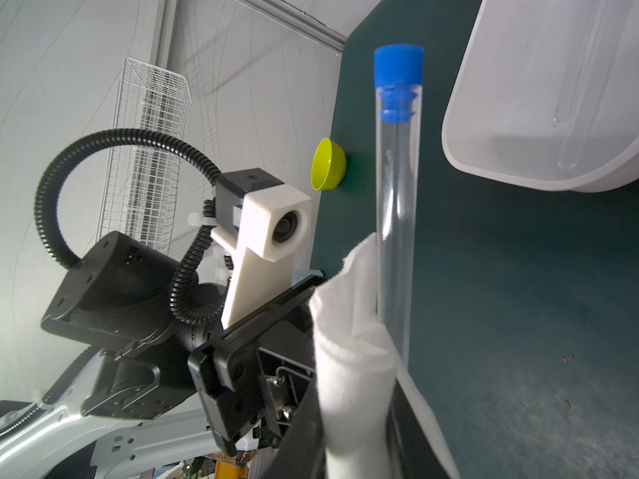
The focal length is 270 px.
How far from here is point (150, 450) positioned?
0.379 meters

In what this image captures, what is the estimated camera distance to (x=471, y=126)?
0.258 meters

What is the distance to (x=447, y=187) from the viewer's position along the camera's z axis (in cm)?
32.6

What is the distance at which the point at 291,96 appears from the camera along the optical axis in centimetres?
69.4

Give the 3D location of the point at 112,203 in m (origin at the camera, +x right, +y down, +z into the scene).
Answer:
(-0.406, -0.067, 0.579)

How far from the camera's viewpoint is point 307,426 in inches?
2.69

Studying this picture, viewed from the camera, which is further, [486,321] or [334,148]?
[334,148]

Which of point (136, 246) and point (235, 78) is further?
point (235, 78)

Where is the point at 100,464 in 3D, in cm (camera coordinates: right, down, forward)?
(-26.2, 25.3, 36.2)

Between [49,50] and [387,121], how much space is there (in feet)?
2.431

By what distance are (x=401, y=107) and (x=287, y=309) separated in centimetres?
12.9

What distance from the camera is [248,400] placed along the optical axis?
0.161 metres

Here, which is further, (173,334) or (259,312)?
(173,334)

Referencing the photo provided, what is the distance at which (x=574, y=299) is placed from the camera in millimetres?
195

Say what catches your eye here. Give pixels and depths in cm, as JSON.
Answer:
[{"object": "cap", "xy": [399, 66], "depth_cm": 7.1}]

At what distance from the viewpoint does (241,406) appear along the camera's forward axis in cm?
16.1

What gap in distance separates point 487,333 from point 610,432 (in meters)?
0.101

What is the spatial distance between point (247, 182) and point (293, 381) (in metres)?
0.105
